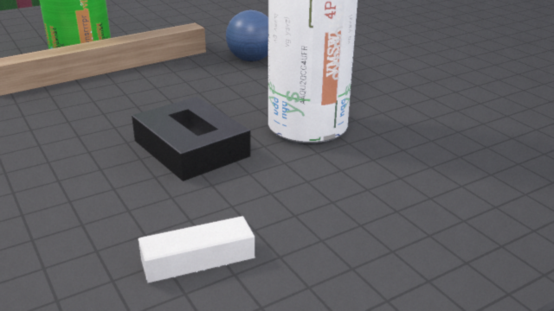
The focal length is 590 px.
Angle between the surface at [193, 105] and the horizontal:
1 deg
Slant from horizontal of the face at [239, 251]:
90 deg
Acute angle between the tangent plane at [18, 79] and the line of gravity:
0 deg
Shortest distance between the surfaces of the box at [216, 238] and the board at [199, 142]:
6.2 cm
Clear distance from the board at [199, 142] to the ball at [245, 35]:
10.3 cm
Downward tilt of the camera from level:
30 deg
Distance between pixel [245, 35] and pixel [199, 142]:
16.7 cm
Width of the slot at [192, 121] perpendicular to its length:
1.5 cm
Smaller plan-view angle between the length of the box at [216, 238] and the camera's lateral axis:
21 deg
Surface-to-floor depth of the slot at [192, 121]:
1.0 cm
